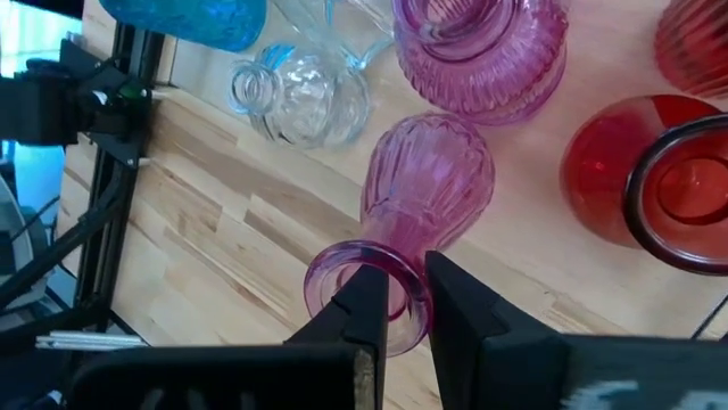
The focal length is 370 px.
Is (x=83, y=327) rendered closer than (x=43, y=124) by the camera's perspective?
No

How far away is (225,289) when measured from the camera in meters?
0.536

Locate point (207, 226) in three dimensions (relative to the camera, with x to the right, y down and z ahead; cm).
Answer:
(-23.6, 3.0, 53.1)

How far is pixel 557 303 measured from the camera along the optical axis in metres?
0.349

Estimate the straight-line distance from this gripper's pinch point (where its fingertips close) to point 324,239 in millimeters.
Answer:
348

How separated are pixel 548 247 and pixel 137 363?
8.47 inches

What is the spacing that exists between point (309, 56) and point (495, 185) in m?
0.129

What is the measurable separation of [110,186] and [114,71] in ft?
0.569

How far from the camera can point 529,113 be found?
0.197 meters

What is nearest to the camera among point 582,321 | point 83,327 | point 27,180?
point 582,321

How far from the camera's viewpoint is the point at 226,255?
52.4cm

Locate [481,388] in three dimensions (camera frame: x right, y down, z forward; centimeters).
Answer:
(1.9, 3.2, 6.3)

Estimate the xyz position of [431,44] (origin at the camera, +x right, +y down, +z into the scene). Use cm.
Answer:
(2.0, -5.2, 11.8)

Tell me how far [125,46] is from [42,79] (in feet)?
0.409

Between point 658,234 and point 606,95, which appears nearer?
point 658,234

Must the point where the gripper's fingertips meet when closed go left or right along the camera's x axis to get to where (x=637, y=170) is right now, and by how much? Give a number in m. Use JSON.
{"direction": "right", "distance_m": 0.065}

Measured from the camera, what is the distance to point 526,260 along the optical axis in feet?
0.712

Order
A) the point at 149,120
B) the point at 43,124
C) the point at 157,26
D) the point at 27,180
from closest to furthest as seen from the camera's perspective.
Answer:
the point at 157,26 → the point at 43,124 → the point at 149,120 → the point at 27,180

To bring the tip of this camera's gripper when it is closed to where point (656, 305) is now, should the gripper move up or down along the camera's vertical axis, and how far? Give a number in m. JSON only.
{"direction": "down", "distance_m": 0.034}

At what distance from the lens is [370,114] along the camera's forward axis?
9.62 inches

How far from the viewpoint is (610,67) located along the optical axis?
185 millimetres

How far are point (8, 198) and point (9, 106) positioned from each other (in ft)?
4.915

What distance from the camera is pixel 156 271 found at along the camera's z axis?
59.8cm

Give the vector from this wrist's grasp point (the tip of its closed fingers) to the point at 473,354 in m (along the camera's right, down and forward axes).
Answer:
(0.008, 0.008, -0.043)

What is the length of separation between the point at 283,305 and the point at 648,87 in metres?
0.448

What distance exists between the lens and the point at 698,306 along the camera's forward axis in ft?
0.602

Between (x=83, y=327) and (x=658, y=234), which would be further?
(x=83, y=327)
